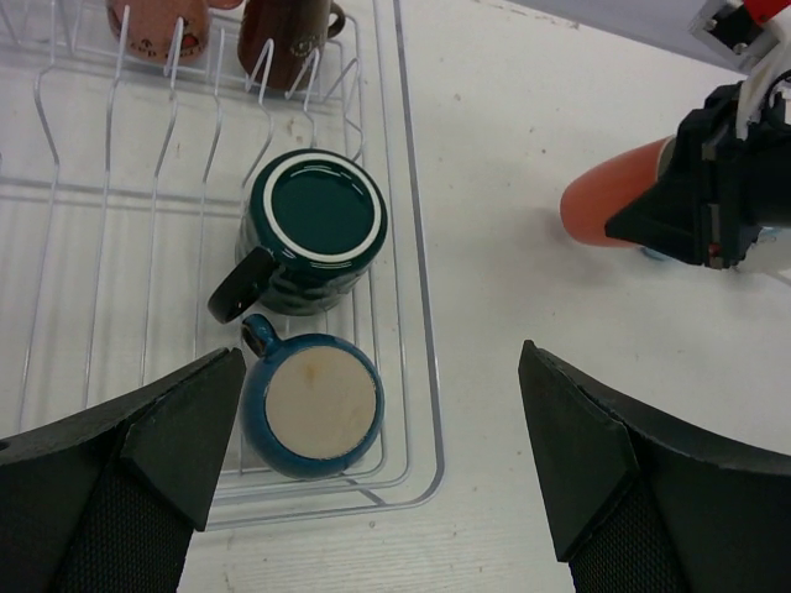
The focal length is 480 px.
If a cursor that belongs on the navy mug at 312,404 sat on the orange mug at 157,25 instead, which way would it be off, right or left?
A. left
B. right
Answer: A.
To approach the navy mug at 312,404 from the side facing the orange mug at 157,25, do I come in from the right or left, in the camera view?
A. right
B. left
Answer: B.
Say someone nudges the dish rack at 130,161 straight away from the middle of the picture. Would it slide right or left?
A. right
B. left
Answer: B.
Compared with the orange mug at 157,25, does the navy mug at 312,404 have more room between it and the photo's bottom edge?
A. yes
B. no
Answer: B.
